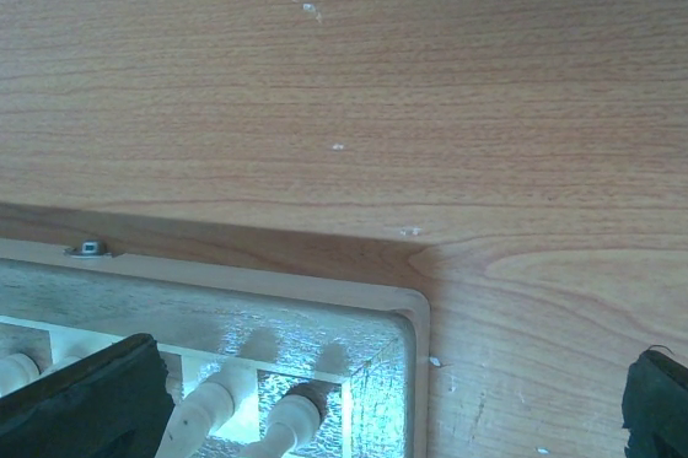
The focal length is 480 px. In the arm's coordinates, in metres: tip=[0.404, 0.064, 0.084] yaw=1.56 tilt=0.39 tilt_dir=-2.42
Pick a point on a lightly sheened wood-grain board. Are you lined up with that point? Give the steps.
Lightly sheened wood-grain board: at (509, 112)
Where the gripper would land: (455, 268)
Error right in the picture ~ 0.015 m
Error up in the picture ~ 0.052 m
Picture right, in the arm's axes = (cos(yaw), sin(yaw)) = (cos(1.56), sin(1.56)) = (0.011, 1.000)
Picture up, in the arm's axes = (-sin(yaw), cos(yaw)) = (-1.000, 0.011)
Move = error right * picture right + error up * picture up = 0.015 * (0.011, 1.000) + 0.052 * (-1.000, 0.011) = (-0.052, 0.016) m
Target = tip + move = (0.404, 0.064) + (-0.052, 0.016) = (0.352, 0.080) m
Length of the move = sqrt((-0.052)**2 + 0.016**2) = 0.054 m
Lined up (within 0.02 m)? 0.054 >= 0.02, so no
